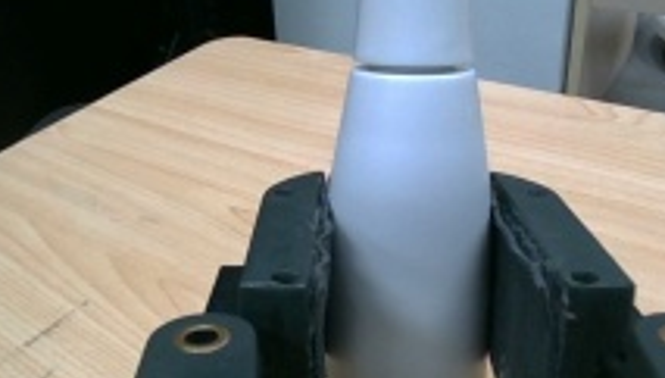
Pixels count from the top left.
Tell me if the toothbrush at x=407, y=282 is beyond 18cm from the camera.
Nope.
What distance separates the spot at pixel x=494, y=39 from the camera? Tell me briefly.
Around 139.8cm.
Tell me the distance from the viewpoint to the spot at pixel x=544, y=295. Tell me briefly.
7.7cm or so.
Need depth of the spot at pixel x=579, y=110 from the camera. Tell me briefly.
Depth: 37.8cm.
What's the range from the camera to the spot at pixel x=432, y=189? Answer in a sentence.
It's 9.1cm away.
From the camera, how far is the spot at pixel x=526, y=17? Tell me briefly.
Depth: 134.4cm.
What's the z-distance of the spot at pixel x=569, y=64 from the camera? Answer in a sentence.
The depth is 135.2cm.
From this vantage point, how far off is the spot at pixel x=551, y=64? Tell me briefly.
Around 137.0cm.
